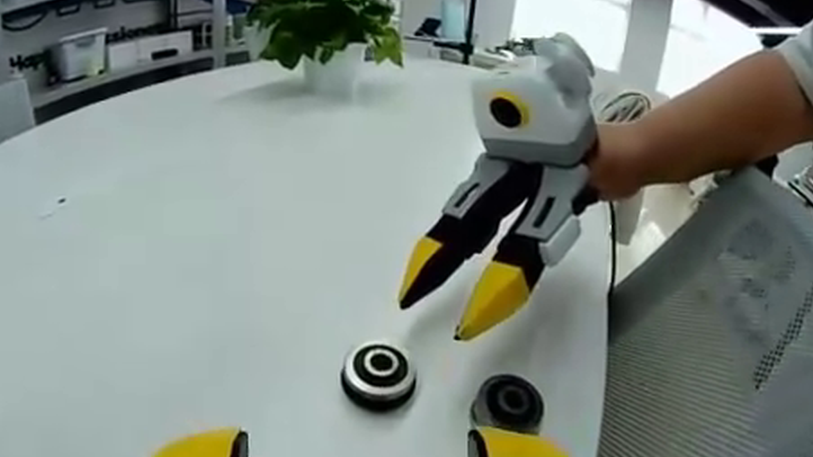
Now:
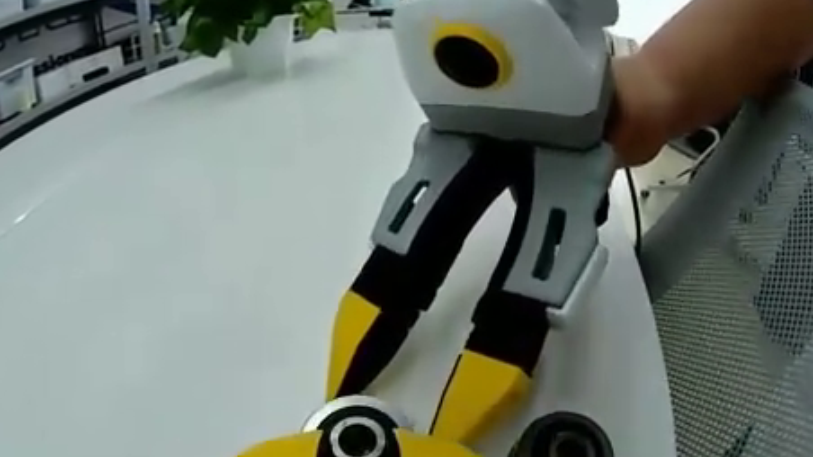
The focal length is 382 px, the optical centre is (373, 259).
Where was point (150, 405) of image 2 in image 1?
[236, 330]
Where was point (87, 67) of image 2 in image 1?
[157, 45]
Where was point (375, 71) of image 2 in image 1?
[431, 107]
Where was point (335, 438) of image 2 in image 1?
[367, 361]
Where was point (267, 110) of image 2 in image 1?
[334, 129]
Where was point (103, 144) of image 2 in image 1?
[185, 130]
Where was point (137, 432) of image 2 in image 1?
[224, 346]
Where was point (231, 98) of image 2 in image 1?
[302, 111]
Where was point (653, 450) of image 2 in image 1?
[582, 425]
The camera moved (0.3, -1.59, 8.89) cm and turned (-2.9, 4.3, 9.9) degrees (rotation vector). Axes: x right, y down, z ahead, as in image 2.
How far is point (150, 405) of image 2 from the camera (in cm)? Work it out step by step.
Match in image 1: (236, 330)
Lens distortion: too large to triangulate
Depth: about 14.5 cm
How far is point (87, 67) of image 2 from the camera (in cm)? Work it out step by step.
Match in image 1: (157, 45)
Lens distortion: too large to triangulate
Depth: about 163.2 cm
